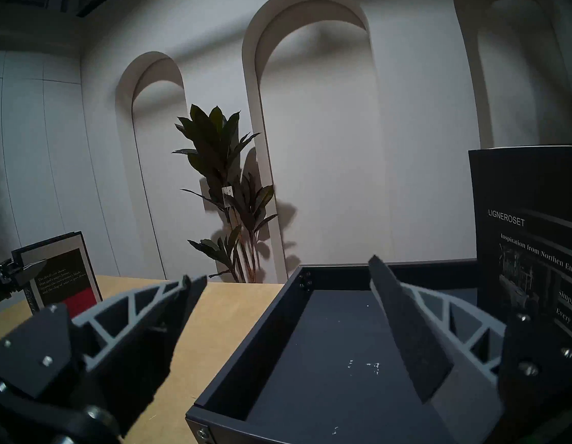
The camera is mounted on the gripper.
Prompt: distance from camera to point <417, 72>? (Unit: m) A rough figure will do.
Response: 1.2 meters

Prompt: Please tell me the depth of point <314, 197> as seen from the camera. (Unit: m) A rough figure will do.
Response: 1.7 meters

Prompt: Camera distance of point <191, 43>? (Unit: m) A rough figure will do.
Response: 1.6 meters

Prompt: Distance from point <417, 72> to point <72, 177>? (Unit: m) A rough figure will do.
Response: 2.7 meters

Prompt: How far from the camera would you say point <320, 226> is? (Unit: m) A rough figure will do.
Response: 1.8 meters

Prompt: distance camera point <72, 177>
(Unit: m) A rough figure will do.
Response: 1.9 meters

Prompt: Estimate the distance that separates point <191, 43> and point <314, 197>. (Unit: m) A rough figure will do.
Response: 1.4 meters

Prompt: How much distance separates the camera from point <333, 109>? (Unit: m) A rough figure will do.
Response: 1.6 meters

